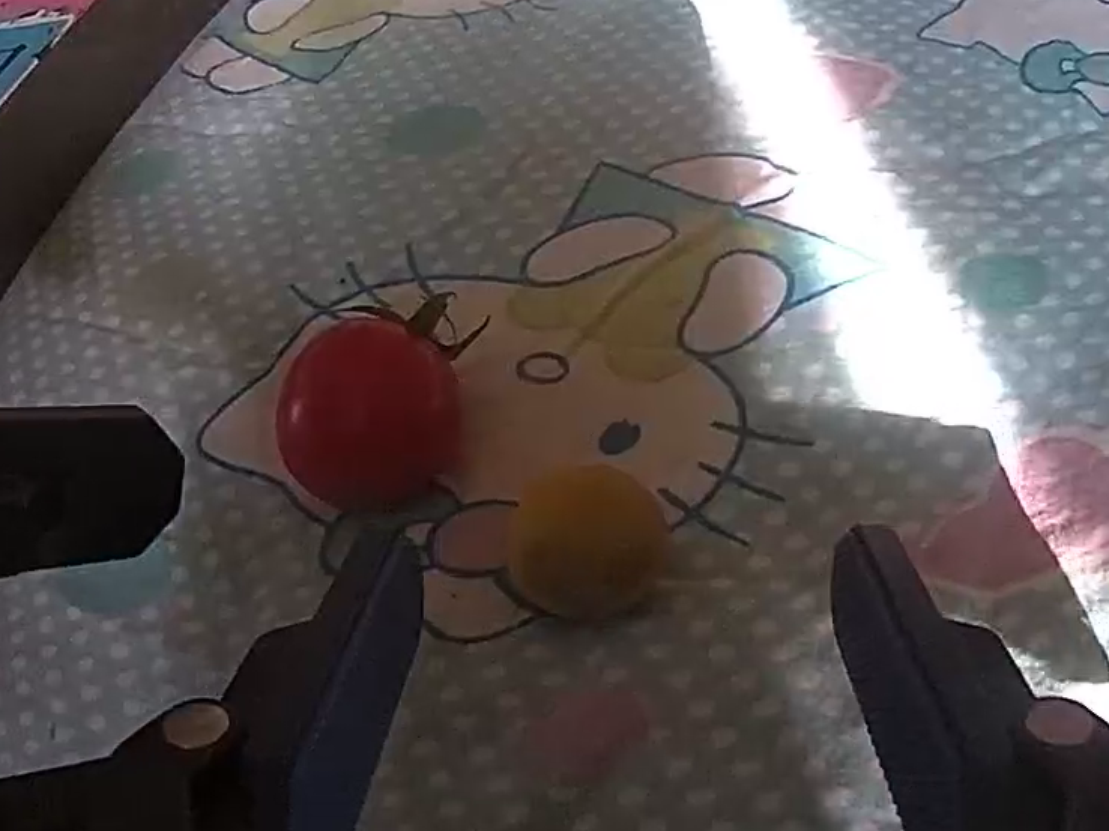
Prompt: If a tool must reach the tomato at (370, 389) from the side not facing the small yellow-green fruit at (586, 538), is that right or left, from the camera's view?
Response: left

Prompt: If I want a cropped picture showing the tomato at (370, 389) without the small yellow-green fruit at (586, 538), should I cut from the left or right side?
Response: right

